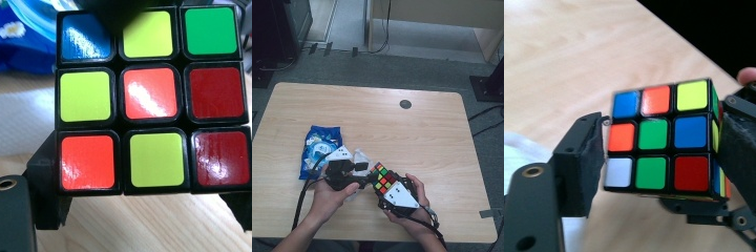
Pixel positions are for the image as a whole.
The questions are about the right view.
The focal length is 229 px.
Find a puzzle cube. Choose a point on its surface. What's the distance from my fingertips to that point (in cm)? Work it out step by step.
Where the fingertips would meet: at (658, 129), depth ≈ 11.2 cm
Puzzle cube: at (663, 138), depth ≈ 11.5 cm
Forward = object depth - fingertip depth = 11.5 - 11.2 = 0.3 cm
Right of the fingertips ≈ 0.3 cm
Down from the fingertips ≈ 0.5 cm
Distance = √(forward² + right² + down²) = √(0.3² + 0.3² + 0.5²) = 0.7 cm
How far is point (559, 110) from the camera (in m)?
0.231
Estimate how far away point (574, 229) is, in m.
0.170
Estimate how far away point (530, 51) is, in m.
0.264
